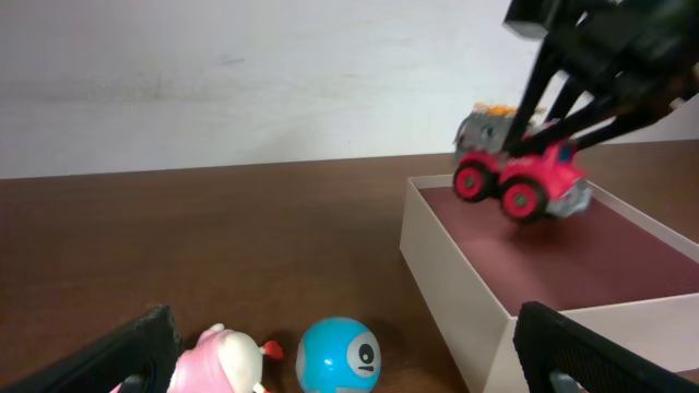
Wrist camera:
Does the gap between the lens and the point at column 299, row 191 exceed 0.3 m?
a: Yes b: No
a
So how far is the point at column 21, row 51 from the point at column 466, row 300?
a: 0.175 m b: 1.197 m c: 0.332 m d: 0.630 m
d
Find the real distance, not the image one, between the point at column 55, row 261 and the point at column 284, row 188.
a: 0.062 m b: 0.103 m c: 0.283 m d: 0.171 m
c
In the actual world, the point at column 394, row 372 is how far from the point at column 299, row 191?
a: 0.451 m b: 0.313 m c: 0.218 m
b
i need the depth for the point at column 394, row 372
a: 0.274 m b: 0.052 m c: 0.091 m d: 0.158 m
a
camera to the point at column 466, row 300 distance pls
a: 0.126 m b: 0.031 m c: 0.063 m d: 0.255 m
d
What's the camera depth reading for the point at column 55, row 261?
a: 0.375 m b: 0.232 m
a
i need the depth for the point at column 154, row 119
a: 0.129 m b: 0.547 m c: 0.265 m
b
